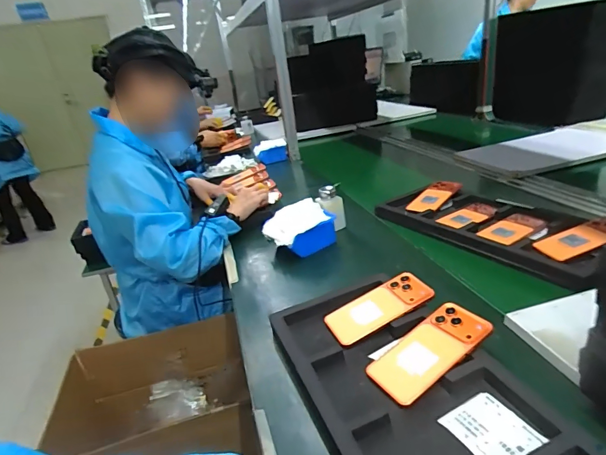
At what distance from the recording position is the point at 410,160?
147.7 centimetres

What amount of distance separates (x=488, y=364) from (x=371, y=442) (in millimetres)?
172

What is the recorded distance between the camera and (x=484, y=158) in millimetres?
1317

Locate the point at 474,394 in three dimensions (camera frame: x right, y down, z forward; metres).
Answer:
(0.202, 0.196, 0.454)

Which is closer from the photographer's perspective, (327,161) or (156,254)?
(156,254)

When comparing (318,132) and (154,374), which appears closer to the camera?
(154,374)

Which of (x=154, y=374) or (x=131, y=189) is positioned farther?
(x=154, y=374)

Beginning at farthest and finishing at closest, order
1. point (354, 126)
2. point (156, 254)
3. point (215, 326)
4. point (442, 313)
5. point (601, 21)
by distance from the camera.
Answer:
point (354, 126) → point (601, 21) → point (215, 326) → point (156, 254) → point (442, 313)

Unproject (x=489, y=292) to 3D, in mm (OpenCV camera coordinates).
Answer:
(309, 107, 641)

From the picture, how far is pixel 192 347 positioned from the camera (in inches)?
43.30

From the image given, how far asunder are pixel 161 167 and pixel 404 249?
2.060 feet

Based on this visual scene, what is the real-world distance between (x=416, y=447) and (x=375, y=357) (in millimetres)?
137

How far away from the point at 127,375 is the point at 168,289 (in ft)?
0.916

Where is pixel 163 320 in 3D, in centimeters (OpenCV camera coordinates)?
(-39.2, 26.1, 108.4)

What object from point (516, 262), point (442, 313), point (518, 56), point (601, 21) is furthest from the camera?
point (518, 56)

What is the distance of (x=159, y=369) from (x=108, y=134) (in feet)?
2.150

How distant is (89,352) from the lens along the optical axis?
1030mm

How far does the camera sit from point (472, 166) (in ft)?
4.144

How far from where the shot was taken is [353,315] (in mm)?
604

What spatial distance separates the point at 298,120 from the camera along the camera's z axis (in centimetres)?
218.2

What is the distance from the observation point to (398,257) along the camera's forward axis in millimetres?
783

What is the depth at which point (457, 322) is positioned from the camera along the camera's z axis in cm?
52.4

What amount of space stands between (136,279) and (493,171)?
1084mm
